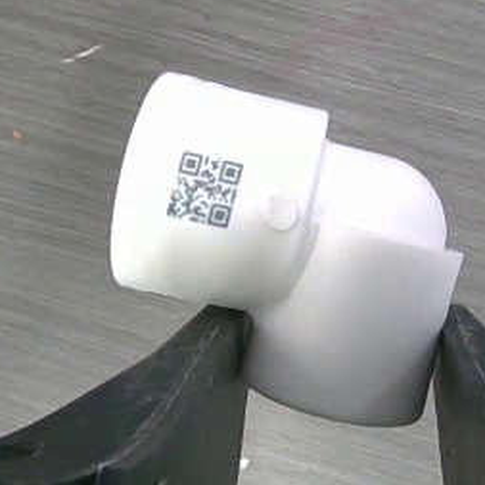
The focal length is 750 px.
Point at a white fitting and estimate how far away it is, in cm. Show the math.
Location: (242, 211)
Endpoints: (114, 209), (452, 298)
Apparent span = √((452 − 114)² + (298 − 209)²) = 350 px
Physical span ≈ 5.9 cm
Distance from the camera = focal length × physical span ÷ apparent span = 750 × 5.9 ÷ 350 = 12.6 cm
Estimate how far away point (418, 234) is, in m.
0.130
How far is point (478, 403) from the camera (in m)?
0.093
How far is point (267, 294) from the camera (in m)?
0.128
